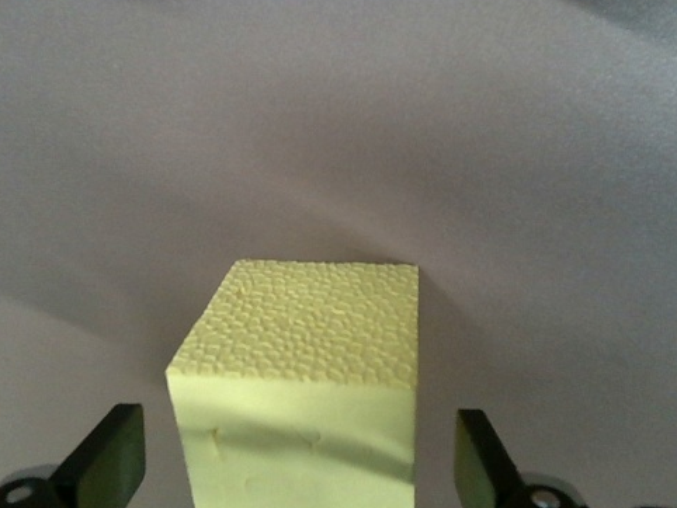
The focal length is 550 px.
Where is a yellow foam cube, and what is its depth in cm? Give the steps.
Location: (294, 373)
Opposite edges: (175, 409), (414, 413)
Size in the image = sqrt((414 - 175)^2 + (413 - 409)^2) = 239 px
True size ≈ 5.7 cm
Depth = focal length * true size / size in the image = 550 * 5.7 / 239 = 13.1 cm
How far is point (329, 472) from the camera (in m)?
0.133
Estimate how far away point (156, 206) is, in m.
0.175
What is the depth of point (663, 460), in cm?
19.5
